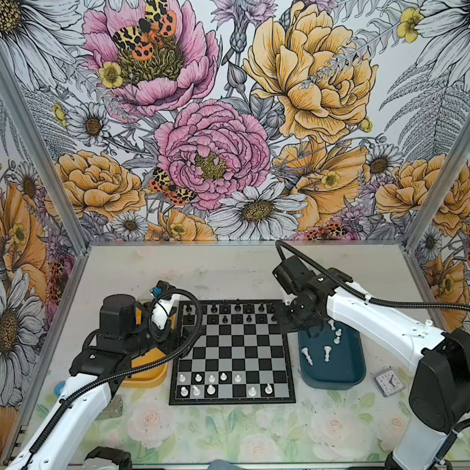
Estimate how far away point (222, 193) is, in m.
1.113
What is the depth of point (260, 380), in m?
0.893
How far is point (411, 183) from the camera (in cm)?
109.5
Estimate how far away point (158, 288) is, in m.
0.677
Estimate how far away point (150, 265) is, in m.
1.175
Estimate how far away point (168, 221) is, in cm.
120.9
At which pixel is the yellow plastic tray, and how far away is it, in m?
(152, 378), 0.855 m
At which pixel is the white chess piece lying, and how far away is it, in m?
(304, 349), 0.953 m
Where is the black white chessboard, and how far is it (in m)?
(241, 355), 0.940 m
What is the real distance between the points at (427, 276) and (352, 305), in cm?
78.1
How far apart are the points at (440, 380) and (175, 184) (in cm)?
89.0
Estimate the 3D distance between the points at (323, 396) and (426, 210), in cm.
71.3
